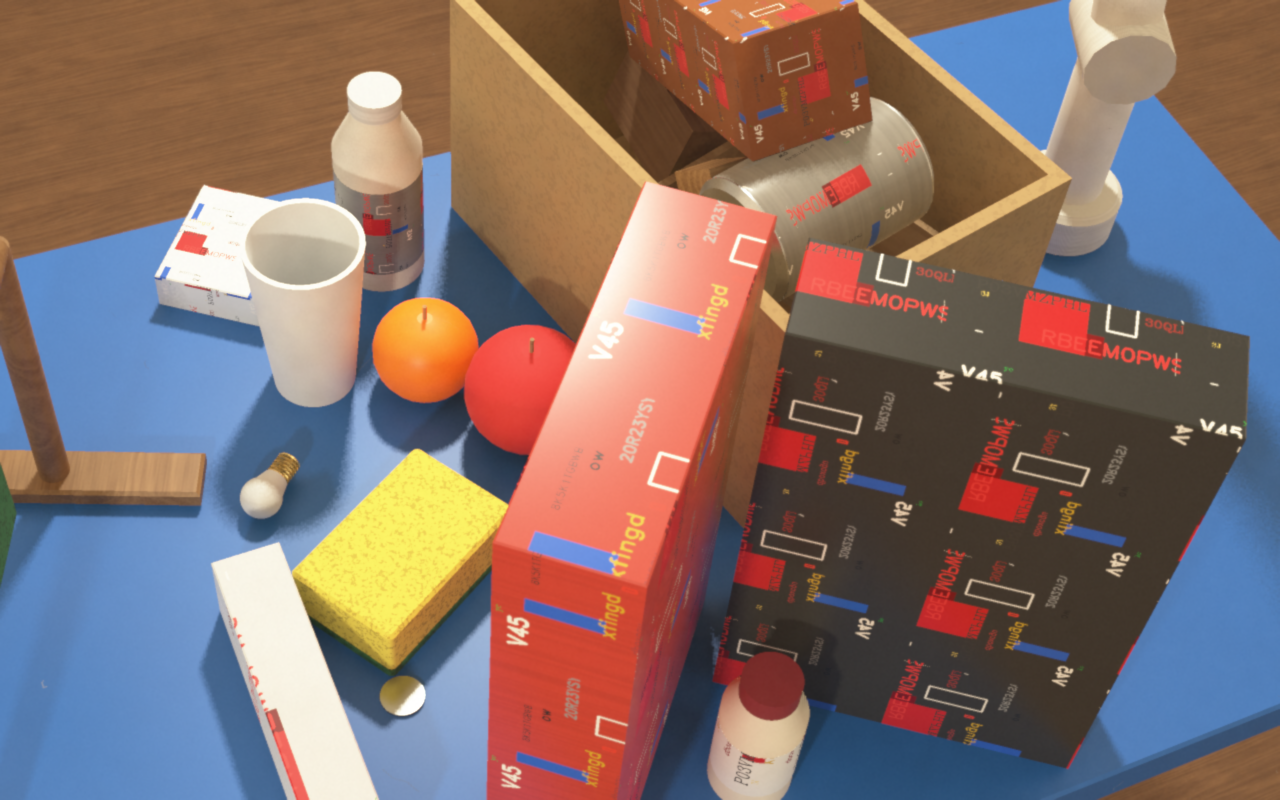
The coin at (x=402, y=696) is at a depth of 97 centimetres.
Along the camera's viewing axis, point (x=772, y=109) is 96 centimetres out.
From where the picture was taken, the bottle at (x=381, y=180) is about 107 centimetres away.
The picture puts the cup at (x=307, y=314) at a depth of 101 centimetres.
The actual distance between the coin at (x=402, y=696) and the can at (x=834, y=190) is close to 34 centimetres.
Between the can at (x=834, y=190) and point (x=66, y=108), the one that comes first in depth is the can at (x=834, y=190).
